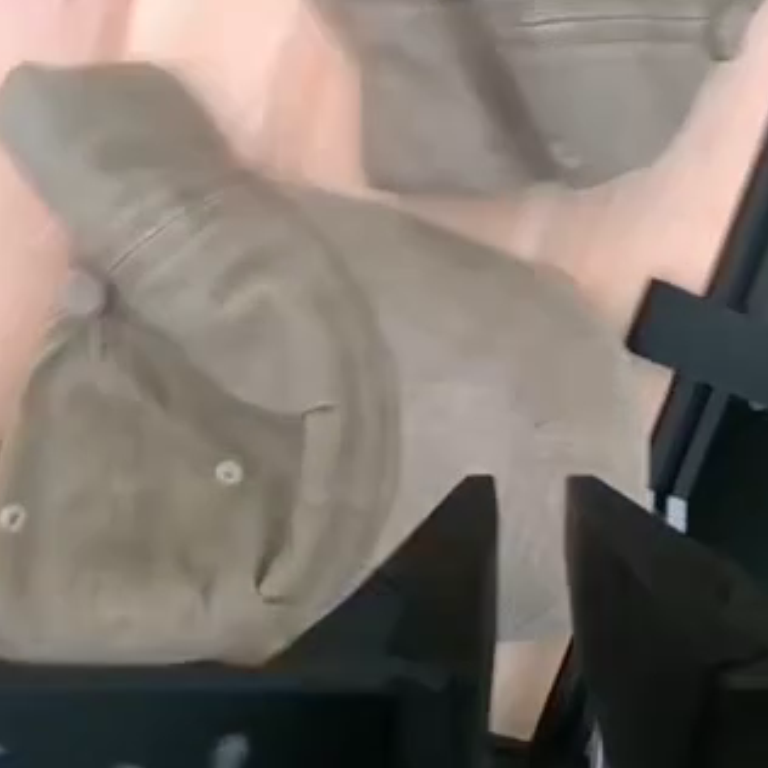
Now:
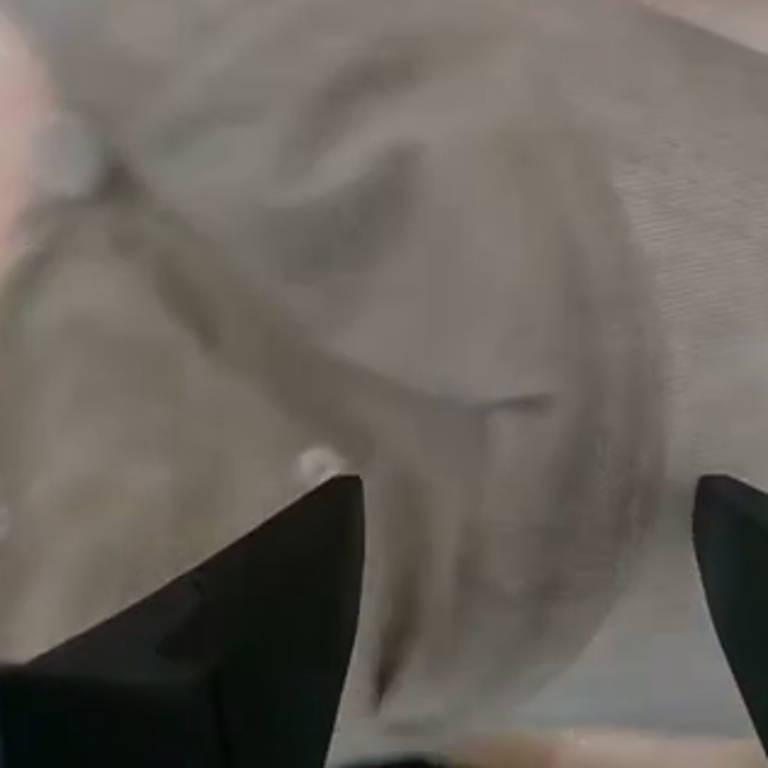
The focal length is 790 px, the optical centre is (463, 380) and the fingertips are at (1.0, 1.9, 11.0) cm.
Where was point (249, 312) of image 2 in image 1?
[186, 381]
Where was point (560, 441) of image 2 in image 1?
[340, 425]
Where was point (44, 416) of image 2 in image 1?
[58, 454]
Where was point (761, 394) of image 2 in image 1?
[450, 409]
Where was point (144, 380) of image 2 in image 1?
[122, 430]
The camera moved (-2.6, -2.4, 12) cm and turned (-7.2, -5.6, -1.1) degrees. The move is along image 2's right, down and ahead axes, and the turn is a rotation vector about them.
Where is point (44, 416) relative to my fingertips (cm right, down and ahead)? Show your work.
Same point in image 1: (58, 454)
Lens distortion: small
With the camera's turn undone = (58, 454) rotated by (7.2, 5.6, 1.1) degrees = (152, 347)
Shift in x = 152 - 44 = 108 px
Pixels from centre = 152 - 463 = -311 px
Depth = (focal length * move right - pixels from centre * move ahead) / shift = (790 * (-2.6) - (-311) * 12) / 108 = (-2054 - (-3732)) / 108 = 1678 / 108 = 15.5 cm
Right of the camera = (x - centre x) * depth / focal length = (44 - 463) * 15.5 / 790 = -8.2 cm
Down from the camera = (y - centre y) * depth / focal length = (416 - 380) * 15.5 / 790 = 0.7 cm
From the fingertips = (right, down, depth) - fingertips = (-8.2, 0.7, 15.5) - (1.0, 1.9, 11.0) = (-9.2, -1.2, 4.5) cm
If I closed now, would that point be between the fingertips? no
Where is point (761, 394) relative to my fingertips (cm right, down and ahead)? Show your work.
Same point in image 1: (450, 409)
Lens distortion: small
With the camera's turn undone = (450, 409) rotated by (7.2, 5.6, 1.1) degrees = (528, 310)
Shift in x = 528 - 761 = -233 px
Pixels from centre = 528 - 463 = 65 px
Depth = (focal length * move right - pixels from centre * move ahead) / shift = (790 * (-2.6) - 65 * 12) / (-233) = (-2054 - 780) / (-233) = -2834 / (-233) = 12.2 cm
Right of the camera = (x - centre x) * depth / focal length = (761 - 463) * 12.2 / 790 = 4.6 cm
Down from the camera = (y - centre y) * depth / focal length = (394 - 380) * 12.2 / 790 = 0.2 cm
From the fingertips = (right, down, depth) - fingertips = (4.6, 0.2, 12.2) - (1.0, 1.9, 11.0) = (3.6, -1.7, 1.2) cm
If I closed now, would that point be between the fingertips? no
